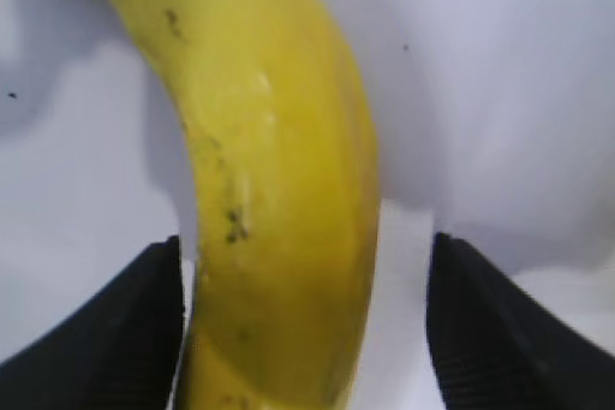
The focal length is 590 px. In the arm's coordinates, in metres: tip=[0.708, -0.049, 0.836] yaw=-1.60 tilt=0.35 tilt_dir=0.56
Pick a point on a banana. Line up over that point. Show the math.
Banana: pixel (251, 58)
Spot straight below the gripper: (303, 280)
Gap right in the picture: about -0.004 m
Gap up in the picture: about 0.045 m
Picture right, in the arm's axes = (cos(yaw), sin(yaw)) = (cos(-1.60), sin(-1.60)) = (-0.029, -1.000)
Picture up, in the arm's axes = (-sin(yaw), cos(yaw)) = (1.000, -0.029)
Move = gap right * picture right + gap up * picture up = -0.004 * (-0.029, -1.000) + 0.045 * (1.000, -0.029) = (0.045, 0.003) m
New position = tip + move = (0.708, -0.049) + (0.045, 0.003) = (0.753, -0.046) m
Length of the move = sqrt(0.045^2 + 0.003^2) = 0.045 m
Lined up before moving (within 0.02 m)? 0.045 >= 0.02, so no
